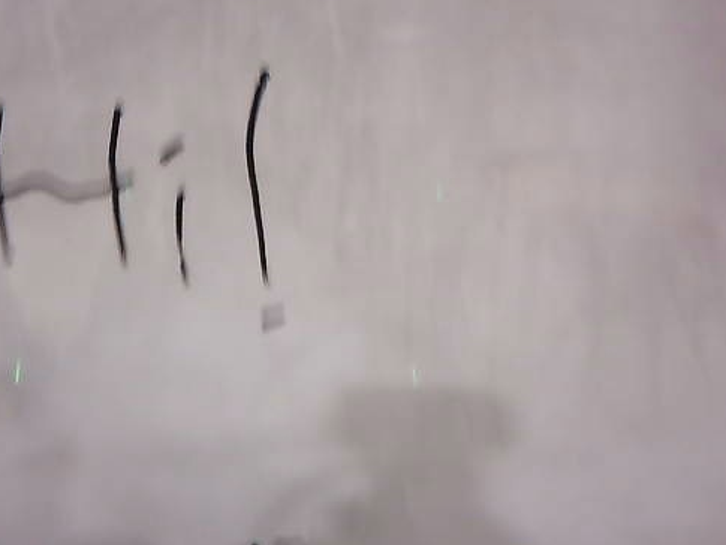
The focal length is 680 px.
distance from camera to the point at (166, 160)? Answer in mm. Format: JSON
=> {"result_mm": 289}
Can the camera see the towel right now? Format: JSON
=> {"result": false}
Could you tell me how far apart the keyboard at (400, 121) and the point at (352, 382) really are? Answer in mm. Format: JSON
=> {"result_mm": null}
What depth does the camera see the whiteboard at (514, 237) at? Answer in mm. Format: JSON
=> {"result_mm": 285}
